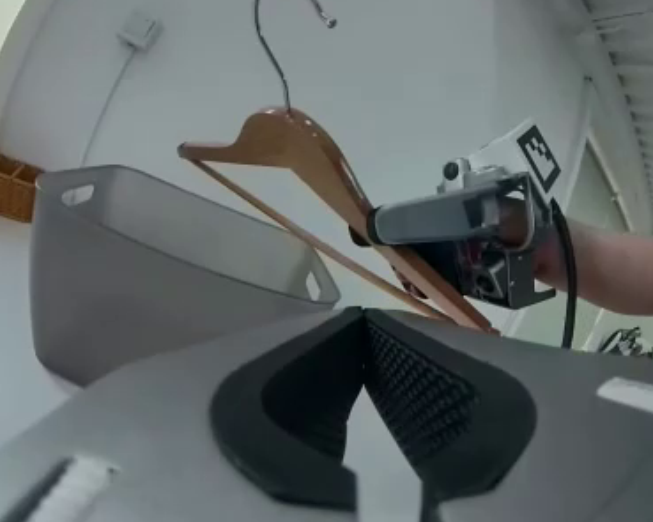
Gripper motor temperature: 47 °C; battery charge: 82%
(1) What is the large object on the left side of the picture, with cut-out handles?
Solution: It's a grey plastic basket.
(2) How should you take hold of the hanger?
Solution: Grip one wooden arm gently but firmly.
(3) Straight-line distance, the container located at (140, 266) to the surface at (434, 16)? Roughly is fine. Say it as you would aloud.
Solution: One hundred six centimetres.
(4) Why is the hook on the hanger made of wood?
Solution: It isn't; the hook is metal.
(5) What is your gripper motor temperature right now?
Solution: 47 °C
(6) which one closer to camera, the surface at (489, 310) or the surface at (469, 145)?
Solution: The surface at (469, 145).
(7) Give me the depth of the container located at (140, 266). Roughly is fine. Say it as you would aloud.
Solution: Twenty-four centimetres.
(8) Looking at this photo, is the surface at (476, 243) farther from the camera than the surface at (181, 289)? True or false?
Solution: False.
